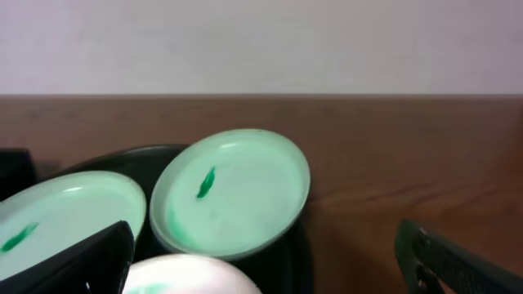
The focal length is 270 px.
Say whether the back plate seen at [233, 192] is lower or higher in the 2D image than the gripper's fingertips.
higher
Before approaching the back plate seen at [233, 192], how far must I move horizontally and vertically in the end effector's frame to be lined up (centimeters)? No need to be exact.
left 3; down 12
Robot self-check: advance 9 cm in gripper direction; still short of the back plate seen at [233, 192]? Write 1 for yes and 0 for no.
1
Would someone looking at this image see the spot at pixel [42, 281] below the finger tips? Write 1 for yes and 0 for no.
1
